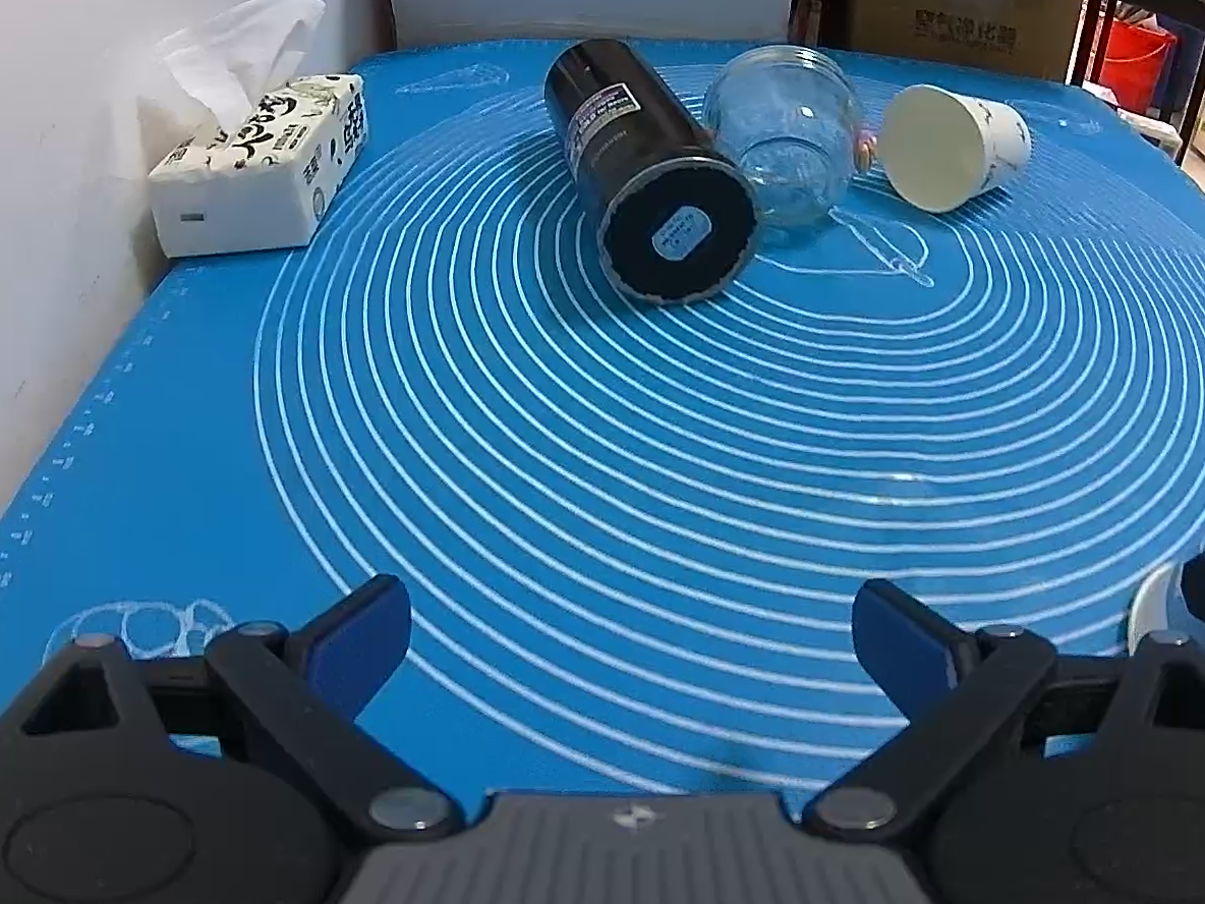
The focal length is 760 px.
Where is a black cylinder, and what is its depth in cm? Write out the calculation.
Position in the image: (647, 185)
Edges: (581, 191), (712, 145)
Size in the image = √((712 - 581)² + (191 - 145)²) = 139 px
Real size ≈ 5.6 cm
Distance from the camera = focal length × real size / size in the image = 760 × 5.6 / 139 = 30.6 cm
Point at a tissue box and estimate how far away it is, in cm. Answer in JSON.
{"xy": [261, 166], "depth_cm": 32.1}
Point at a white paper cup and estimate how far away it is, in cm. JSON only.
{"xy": [956, 143], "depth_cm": 35.7}
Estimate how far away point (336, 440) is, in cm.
25.8
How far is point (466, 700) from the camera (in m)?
0.188
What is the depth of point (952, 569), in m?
0.220
